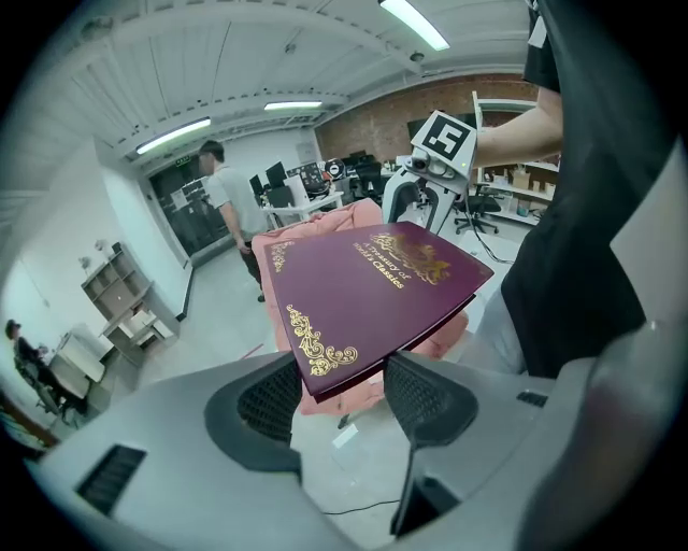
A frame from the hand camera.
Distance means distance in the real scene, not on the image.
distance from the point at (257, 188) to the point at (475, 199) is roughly 364.1 centimetres
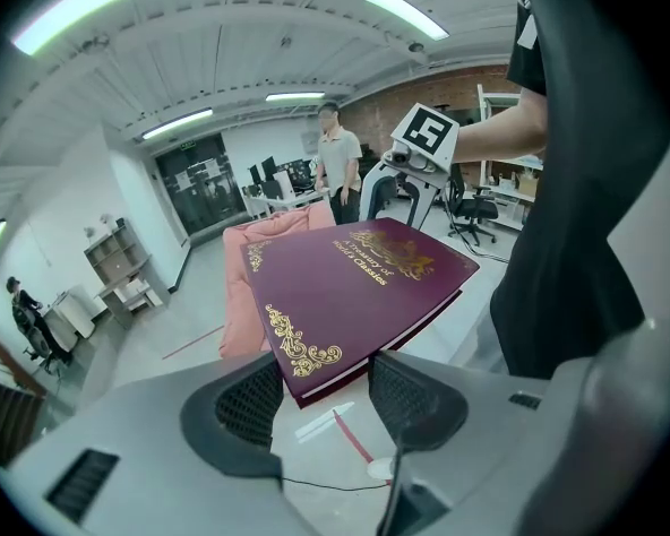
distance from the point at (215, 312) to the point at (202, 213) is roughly 403.3 centimetres
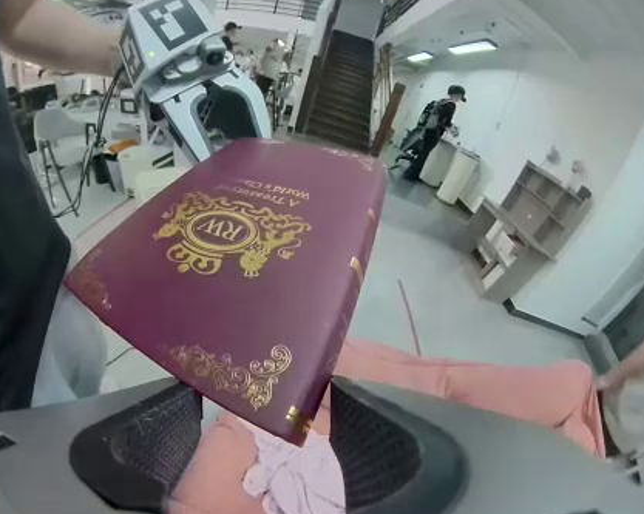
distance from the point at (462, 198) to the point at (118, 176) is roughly 452.3 centimetres
